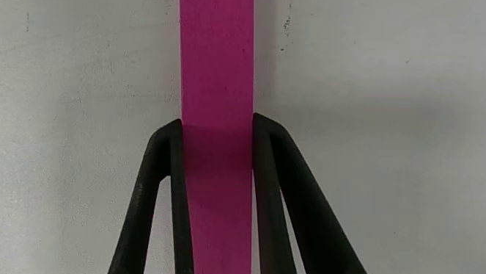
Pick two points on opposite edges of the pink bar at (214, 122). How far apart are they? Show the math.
True size ≈ 2.2 cm
Edges: (182, 122), (251, 122)
Size in the image = 251 − 182 = 69 px
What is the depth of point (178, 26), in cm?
12.2
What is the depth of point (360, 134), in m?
0.127
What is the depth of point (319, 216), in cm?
12.5
